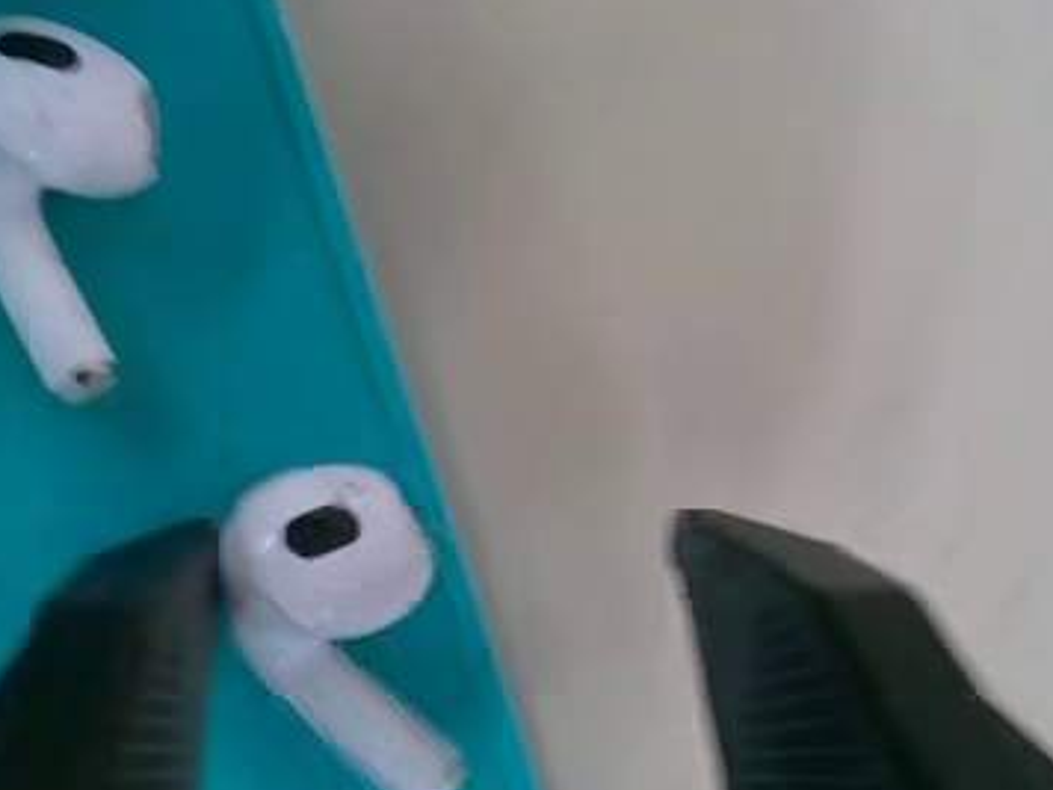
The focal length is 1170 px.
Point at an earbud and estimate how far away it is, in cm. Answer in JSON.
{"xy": [42, 110], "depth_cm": 10.2}
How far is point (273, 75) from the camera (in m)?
0.119
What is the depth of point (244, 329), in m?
0.114
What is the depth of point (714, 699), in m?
0.093
